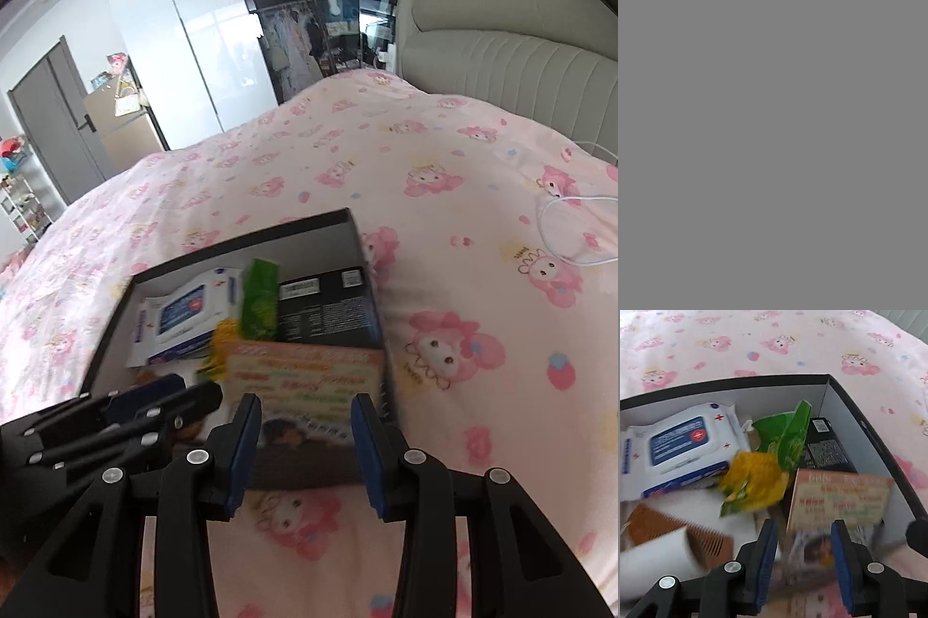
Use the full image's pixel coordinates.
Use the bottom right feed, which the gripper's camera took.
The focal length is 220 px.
Operator: Estimate how far from the lens the black-rimmed cardboard box seen at (738,385) is.
Robot: It's 25.9 cm away.
Operator: Can you tell how far the spot at pixel (828,519) is from the camera?
Robot: It's roughly 18.7 cm from the lens.
Operator: Which one's nearer, the spot at pixel (651,333) or the spot at pixel (771,539)?
Robot: The spot at pixel (771,539) is closer.
